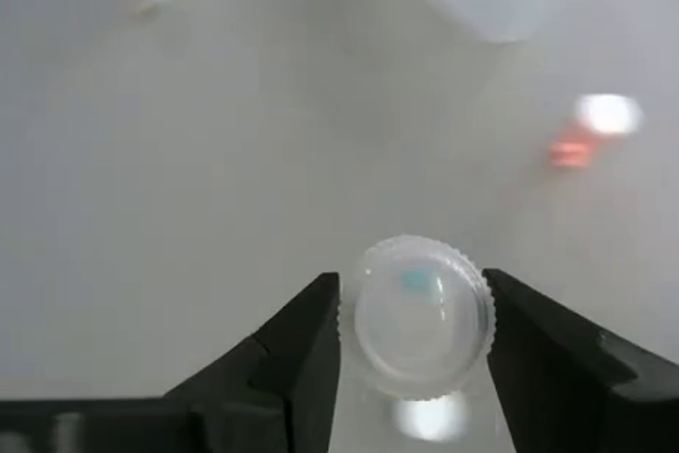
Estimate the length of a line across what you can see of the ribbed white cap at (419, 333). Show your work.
Physical size ≈ 3.2 cm
Opposite edges: (419, 237), (419, 400)
Size in pixels = 400 − 237 = 163 px
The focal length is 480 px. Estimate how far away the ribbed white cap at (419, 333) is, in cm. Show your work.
Depth = focal length × physical size ÷ size in pixels = 480 × 3.2 ÷ 163 = 9.4 cm
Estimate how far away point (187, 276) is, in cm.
29.0
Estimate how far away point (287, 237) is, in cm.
30.0
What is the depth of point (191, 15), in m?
0.34
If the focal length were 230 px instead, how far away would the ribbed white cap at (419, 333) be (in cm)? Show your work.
Depth = focal length × physical size ÷ size in pixels = 230 × 3.2 ÷ 163 = 4.5 cm
